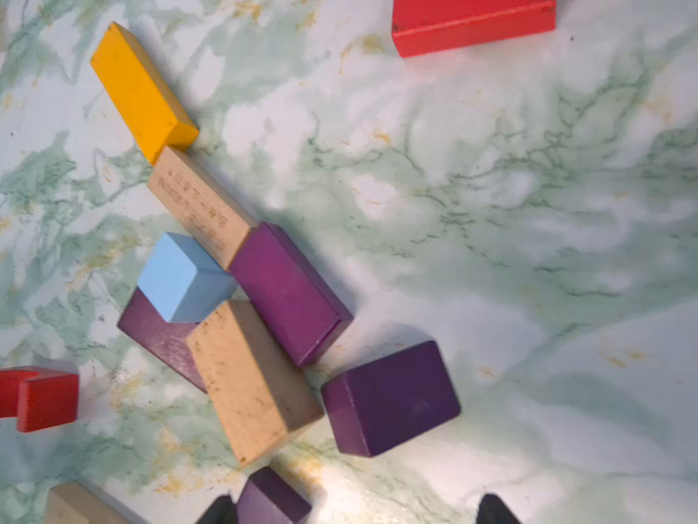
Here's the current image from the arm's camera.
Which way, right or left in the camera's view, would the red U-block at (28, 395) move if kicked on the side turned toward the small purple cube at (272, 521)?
left

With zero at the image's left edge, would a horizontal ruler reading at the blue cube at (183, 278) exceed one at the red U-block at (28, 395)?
yes

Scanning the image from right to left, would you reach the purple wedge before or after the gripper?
after

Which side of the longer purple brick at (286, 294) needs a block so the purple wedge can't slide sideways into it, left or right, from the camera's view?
left

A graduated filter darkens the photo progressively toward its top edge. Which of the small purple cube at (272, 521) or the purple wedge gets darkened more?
the purple wedge

